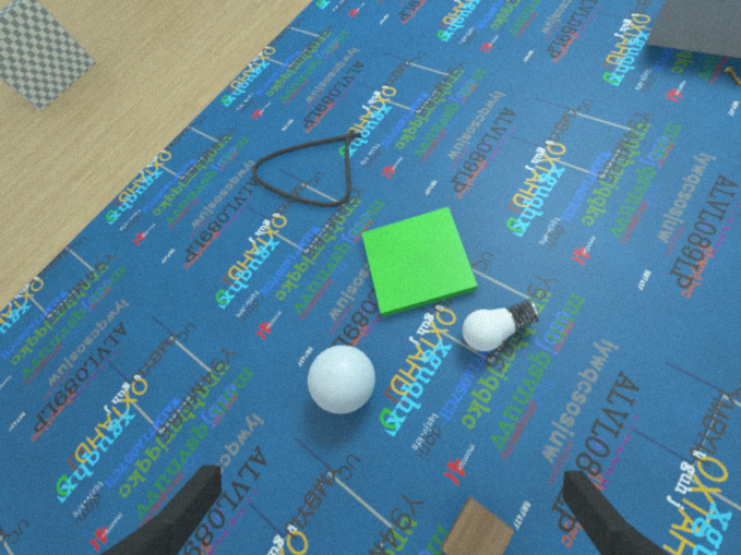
Along the line the hand is pointing, how far ahead of the fingertips does the bolt lie? Give it in centimetres. Roughly is fine.
Answer: ~21 cm
Along the line the hand is pointing, how far ahead of the fingertips does pixel (667, 204) lie? Give it in centimetres. Roughly is fine.
Answer: ~17 cm
Along the line the hand is pointing, how far ahead of the fingertips does the tile at pixel (418, 262) lie? Give it in centimetres. Roughly is fine.
Answer: ~17 cm
Along the line the hand is pointing, how far ahead of the fingertips does the block at pixel (477, 541) lie? Give it in centimetres. Roughly is fine.
Answer: ~8 cm
Along the line the hand is pointing, how far ahead of the fingertips does pixel (199, 264) lie? Give it in centimetres. Roughly is fine.
Answer: ~22 cm
Along the line the hand is pointing, how far ahead of the fingertips does the bulb lie? Give it in centimetres. Roughly is fine.
Answer: ~13 cm
Give the horizontal offset in the image from the fingertips to the bulb. Give it in centimetres. Roughly is fine.
Answer: right by 7 cm
how far away is the ball from the camera in this shot
Give it in centimetres. Roughly is fine.
Answer: ~22 cm
